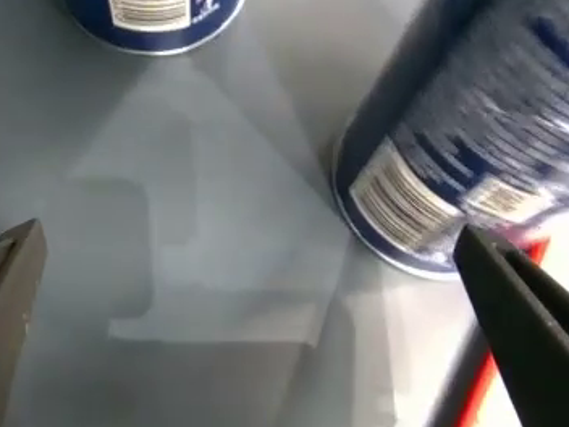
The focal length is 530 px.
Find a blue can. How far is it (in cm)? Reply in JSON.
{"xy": [155, 7], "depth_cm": 16.3}
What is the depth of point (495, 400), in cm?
16.3
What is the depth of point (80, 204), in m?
0.18
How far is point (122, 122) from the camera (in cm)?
18.7
